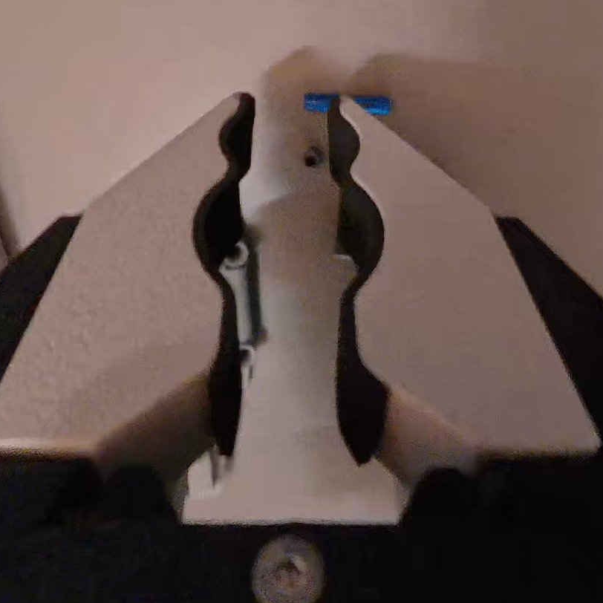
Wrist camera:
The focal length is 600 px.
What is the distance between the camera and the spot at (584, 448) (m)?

0.070 m or so.

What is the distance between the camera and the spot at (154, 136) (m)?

0.171 m or so.

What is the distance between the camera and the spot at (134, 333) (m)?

0.079 m or so.

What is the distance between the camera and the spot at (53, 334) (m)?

0.078 m or so.

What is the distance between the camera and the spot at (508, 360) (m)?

0.077 m or so.

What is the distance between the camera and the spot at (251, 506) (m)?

0.218 m or so.

